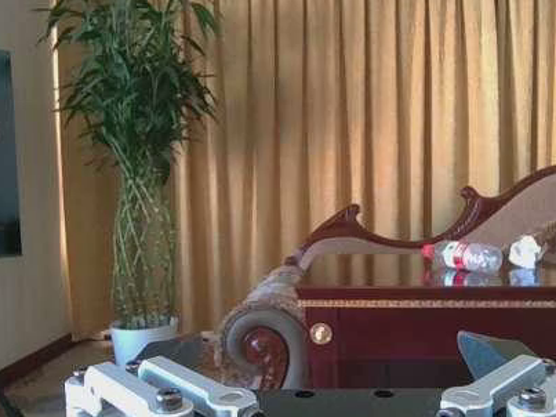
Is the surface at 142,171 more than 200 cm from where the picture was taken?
yes
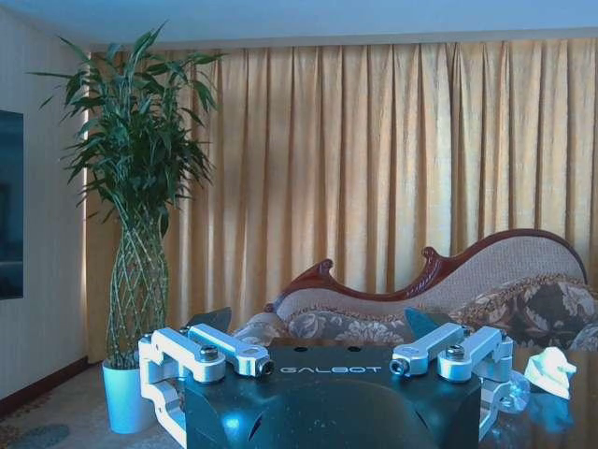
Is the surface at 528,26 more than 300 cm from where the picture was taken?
no
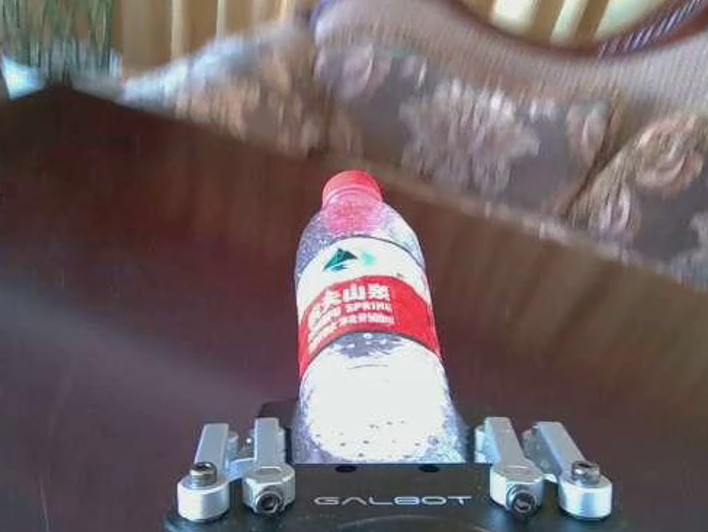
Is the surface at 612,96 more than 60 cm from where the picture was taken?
yes
